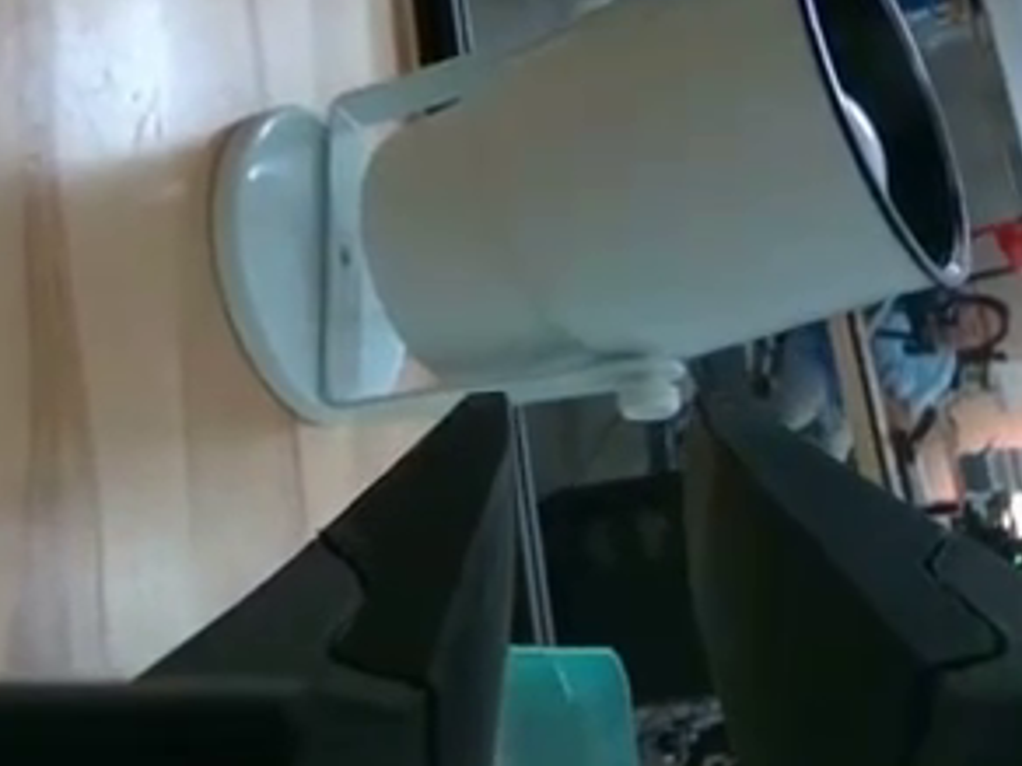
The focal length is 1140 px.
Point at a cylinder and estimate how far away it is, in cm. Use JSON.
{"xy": [684, 190], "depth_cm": 27.9}
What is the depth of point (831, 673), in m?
0.07
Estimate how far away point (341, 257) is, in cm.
36.1
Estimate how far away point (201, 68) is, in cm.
34.4
